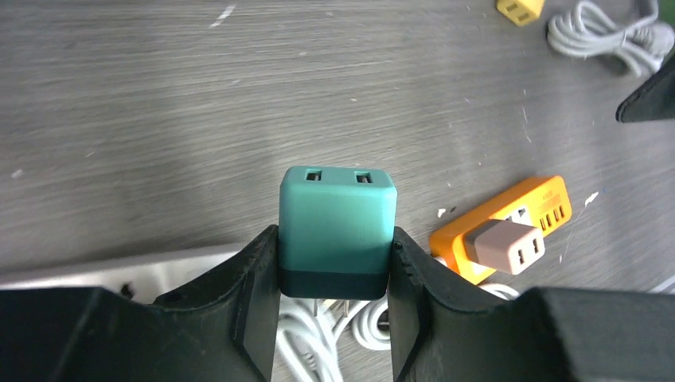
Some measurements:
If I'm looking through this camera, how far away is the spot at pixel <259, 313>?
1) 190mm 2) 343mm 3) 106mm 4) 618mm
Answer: 3) 106mm
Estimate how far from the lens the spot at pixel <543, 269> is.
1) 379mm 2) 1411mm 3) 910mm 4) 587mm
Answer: 1) 379mm
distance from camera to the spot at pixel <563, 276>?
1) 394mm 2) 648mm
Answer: 1) 394mm
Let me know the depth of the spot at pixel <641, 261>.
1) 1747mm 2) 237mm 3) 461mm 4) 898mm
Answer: 3) 461mm
